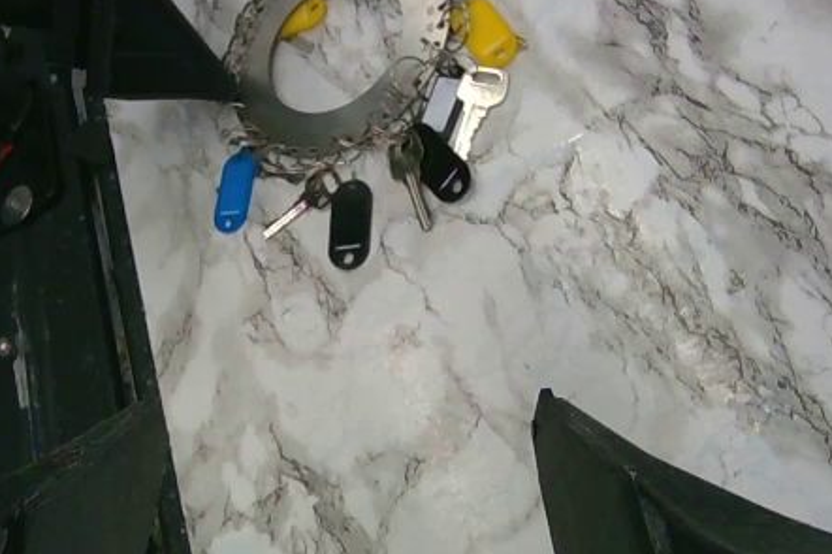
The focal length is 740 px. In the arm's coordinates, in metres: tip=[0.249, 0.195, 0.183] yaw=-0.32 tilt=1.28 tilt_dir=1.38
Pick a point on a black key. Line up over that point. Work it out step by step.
Black key: pixel (349, 240)
Where the gripper would land: (543, 512)
Gap right in the image ≈ -0.084 m
Gap up in the image ≈ 0.138 m
Image right, in the arm's axes = (cos(yaw), sin(yaw)) = (cos(-0.32), sin(-0.32)) = (0.949, -0.315)
Image up, in the arm's axes = (-sin(yaw), cos(yaw)) = (0.315, 0.949)
Move = gap right * image right + gap up * image up = -0.084 * (0.949, -0.315) + 0.138 * (0.315, 0.949) = (-0.036, 0.157) m
Target = tip + move = (0.249, 0.195) + (-0.036, 0.157) = (0.213, 0.352) m
Distance to move = sqrt((-0.036)^2 + 0.157^2) = 0.161 m
Already lined up (within 0.02 m)? 0.161 >= 0.02, so no
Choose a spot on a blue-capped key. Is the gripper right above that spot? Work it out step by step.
Blue-capped key: pixel (241, 172)
Where the gripper would land: (543, 512)
Gap right in the image ≈ -0.150 m
Gap up in the image ≈ 0.197 m
Image right, in the arm's axes = (cos(yaw), sin(yaw)) = (cos(-0.32), sin(-0.32)) = (0.949, -0.315)
Image up, in the arm's axes = (-sin(yaw), cos(yaw)) = (0.315, 0.949)
Move = gap right * image right + gap up * image up = -0.150 * (0.949, -0.315) + 0.197 * (0.315, 0.949) = (-0.080, 0.234) m
Target = tip + move = (0.249, 0.195) + (-0.080, 0.234) = (0.169, 0.429) m
Distance to move = sqrt((-0.080)^2 + 0.234^2) = 0.247 m
Lined up (within 0.02 m)? 0.247 >= 0.02, so no
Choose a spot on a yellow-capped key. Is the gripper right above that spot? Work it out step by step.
Yellow-capped key: pixel (307, 14)
Where the gripper would land: (543, 512)
Gap right in the image ≈ -0.109 m
Gap up in the image ≈ 0.293 m
Image right, in the arm's axes = (cos(yaw), sin(yaw)) = (cos(-0.32), sin(-0.32)) = (0.949, -0.315)
Image up, in the arm's axes = (-sin(yaw), cos(yaw)) = (0.315, 0.949)
Move = gap right * image right + gap up * image up = -0.109 * (0.949, -0.315) + 0.293 * (0.315, 0.949) = (-0.011, 0.312) m
Target = tip + move = (0.249, 0.195) + (-0.011, 0.312) = (0.238, 0.507) m
Distance to move = sqrt((-0.011)^2 + 0.312^2) = 0.312 m
Lined up (within 0.02 m)? 0.312 >= 0.02, so no
